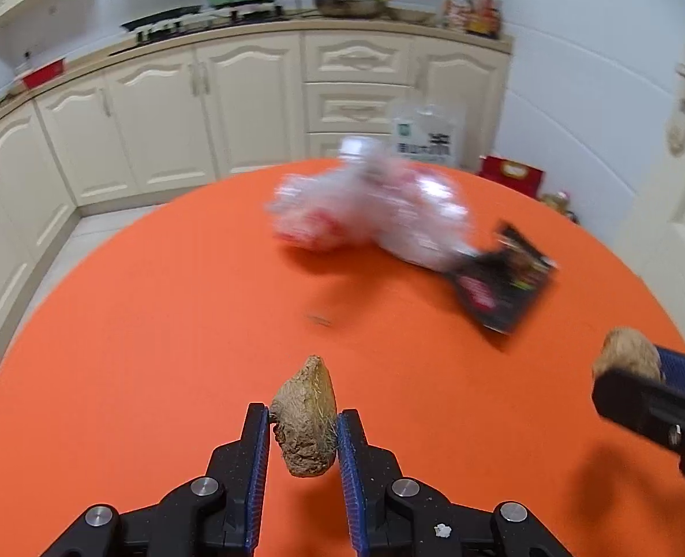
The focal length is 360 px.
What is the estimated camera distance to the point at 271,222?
10.85 inches

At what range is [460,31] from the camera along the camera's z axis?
114.1 cm

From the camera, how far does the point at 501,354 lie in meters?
0.198

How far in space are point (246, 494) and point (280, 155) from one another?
1.490 metres

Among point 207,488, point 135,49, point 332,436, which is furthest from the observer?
point 135,49

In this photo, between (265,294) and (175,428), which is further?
(265,294)

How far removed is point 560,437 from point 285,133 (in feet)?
4.658

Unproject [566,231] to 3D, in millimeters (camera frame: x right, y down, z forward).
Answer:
(215, -49, 296)

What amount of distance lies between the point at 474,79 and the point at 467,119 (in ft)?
0.601

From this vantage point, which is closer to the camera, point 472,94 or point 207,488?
point 207,488

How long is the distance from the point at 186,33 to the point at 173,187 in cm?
69.8

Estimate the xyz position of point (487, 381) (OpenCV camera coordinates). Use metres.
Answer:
(0.082, 0.055, 0.184)

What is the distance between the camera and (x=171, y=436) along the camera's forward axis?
5.98 inches

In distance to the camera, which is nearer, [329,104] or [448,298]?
[448,298]

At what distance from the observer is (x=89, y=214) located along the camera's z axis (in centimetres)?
143.7

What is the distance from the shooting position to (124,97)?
1.115m

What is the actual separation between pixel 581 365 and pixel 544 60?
1.283m

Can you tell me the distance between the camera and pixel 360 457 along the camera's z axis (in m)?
0.082

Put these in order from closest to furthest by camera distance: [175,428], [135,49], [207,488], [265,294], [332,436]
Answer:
[207,488] → [332,436] → [175,428] → [265,294] → [135,49]

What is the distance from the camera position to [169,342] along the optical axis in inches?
7.56

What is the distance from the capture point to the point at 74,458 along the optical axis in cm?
13.3

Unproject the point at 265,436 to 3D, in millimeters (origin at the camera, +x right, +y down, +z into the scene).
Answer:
(-21, 43, 92)

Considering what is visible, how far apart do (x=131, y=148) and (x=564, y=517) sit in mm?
1668
